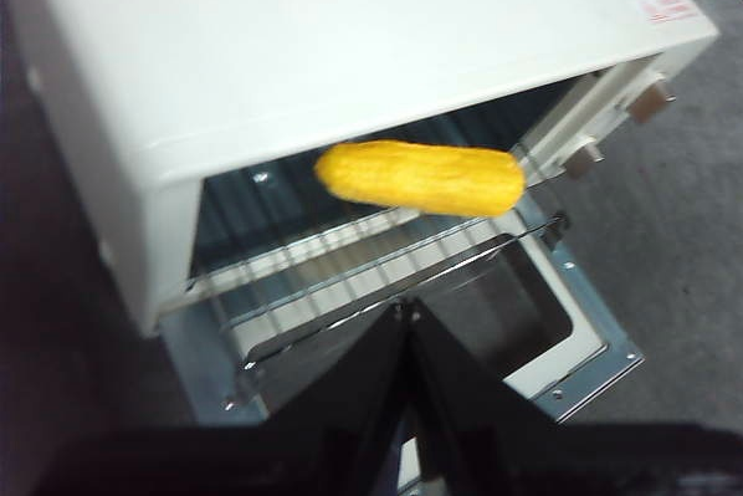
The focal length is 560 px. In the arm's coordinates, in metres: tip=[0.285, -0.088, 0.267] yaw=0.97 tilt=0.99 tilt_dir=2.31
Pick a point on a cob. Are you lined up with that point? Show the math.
Cob: pixel (421, 179)
Going straight down, the gripper lands at: (264, 493)
Gap right in the picture: about 0.046 m
Gap up in the picture: about 0.133 m
Picture right, in the arm's axes = (cos(yaw), sin(yaw)) = (cos(0.97), sin(0.97)) = (0.565, 0.825)
Picture up, in the arm's axes = (-sin(yaw), cos(yaw)) = (-0.825, 0.565)
Move = gap right * picture right + gap up * picture up = 0.046 * (0.565, 0.825) + 0.133 * (-0.825, 0.565) = (-0.084, 0.113) m
Target = tip + move = (0.285, -0.088) + (-0.084, 0.113) = (0.201, 0.025) m
Length of the move = sqrt((-0.084)^2 + 0.113^2) = 0.141 m
Lined up (within 0.02 m)? 0.141 >= 0.02, so no
